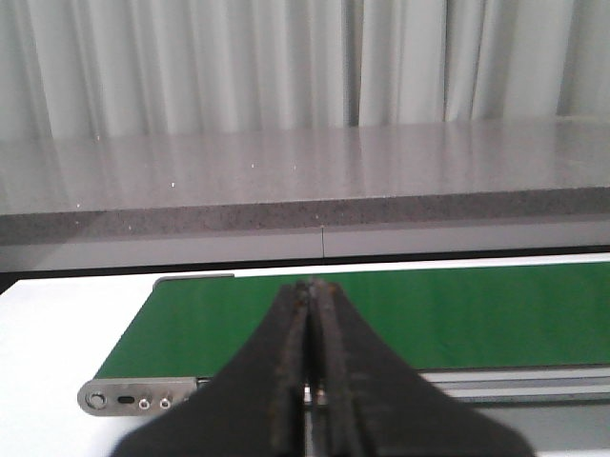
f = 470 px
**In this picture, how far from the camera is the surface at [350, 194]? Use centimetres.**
It's 59.9 centimetres away.

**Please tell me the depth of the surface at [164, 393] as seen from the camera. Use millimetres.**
Its depth is about 311 millimetres.

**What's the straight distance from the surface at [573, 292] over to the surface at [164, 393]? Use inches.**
Straight line: 13.1 inches.

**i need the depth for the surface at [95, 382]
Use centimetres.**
About 31.4 centimetres from the camera.

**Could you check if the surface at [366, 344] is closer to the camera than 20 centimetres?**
Yes

